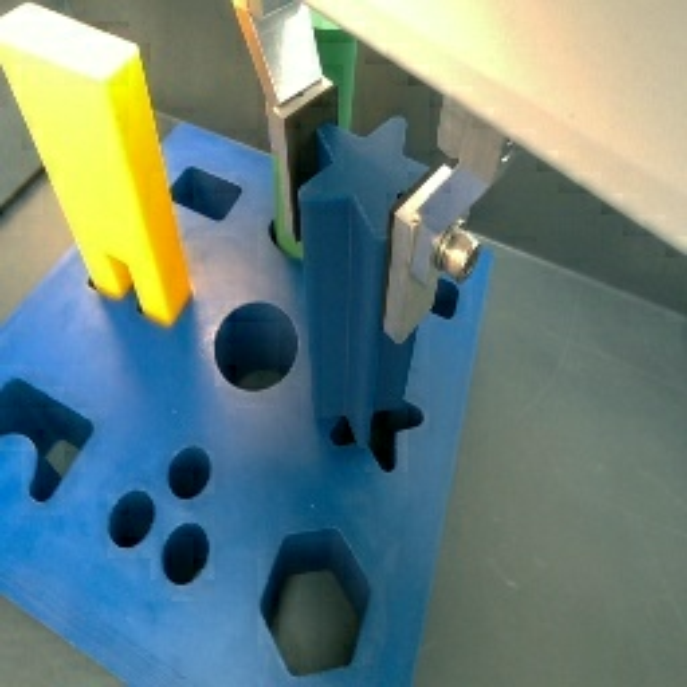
Input: camera to pixel (x=232, y=76) distance pls
Output: 34.6 centimetres
Input: Let me know how far beyond pixel (x=578, y=119) pixel (x=645, y=457) sits along the viewing direction.
Output: 19.9 centimetres
Input: From this vantage point, how far off is pixel (x=293, y=403)?
Output: 20.4 centimetres
Input: Pixel (x=371, y=597) to pixel (x=178, y=84), how far?
Output: 35.3 centimetres
Input: Which is closer: pixel (x=406, y=170), pixel (x=371, y=597)?
Output: Pixel (x=406, y=170)
Input: For this image, determine the depth of pixel (x=178, y=84).
Output: 36.7 centimetres
Input: Compute the norm of the vector from pixel (x=578, y=119) to pixel (x=645, y=457).
Output: 26.7 centimetres
